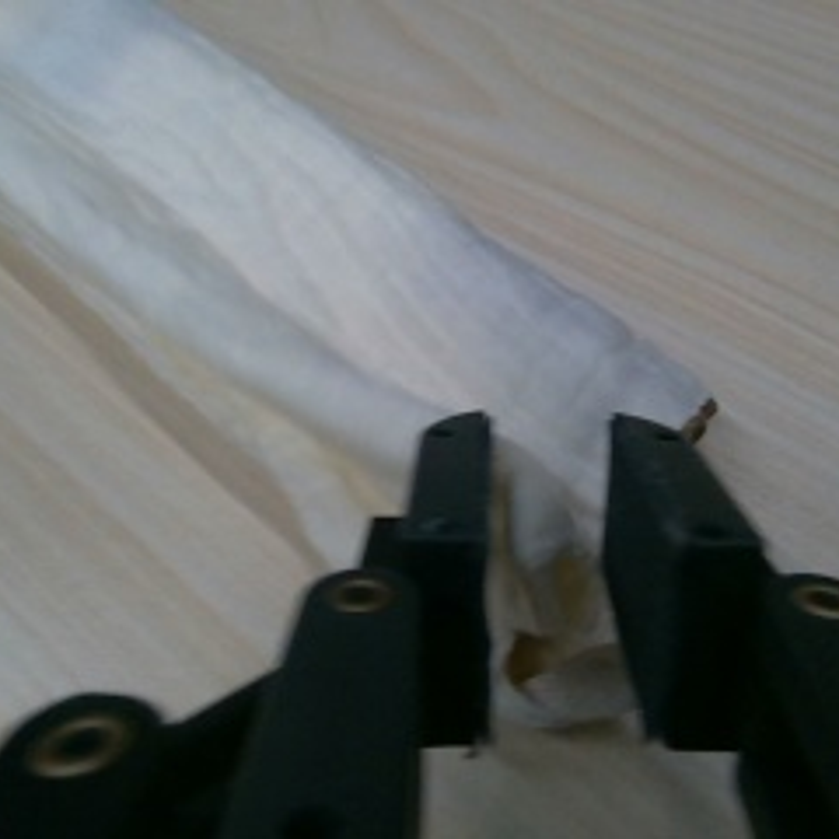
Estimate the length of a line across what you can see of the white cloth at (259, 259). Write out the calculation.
Physical span: about 6.5 cm
Opposite edges: (165, 378), (352, 143)
Apparent span = sqrt((352 - 165)^2 + (378 - 143)^2) = 300 px
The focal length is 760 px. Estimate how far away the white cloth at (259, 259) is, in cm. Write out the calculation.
Depth = focal length * physical span / apparent span = 760 * 6.5 / 300 = 16.5 cm
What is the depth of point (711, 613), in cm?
7.2
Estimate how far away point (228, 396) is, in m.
0.148
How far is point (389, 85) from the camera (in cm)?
20.3
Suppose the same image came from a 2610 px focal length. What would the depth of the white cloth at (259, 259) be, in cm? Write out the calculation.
Depth = focal length * physical span / apparent span = 2610 * 6.5 / 300 = 56.5 cm
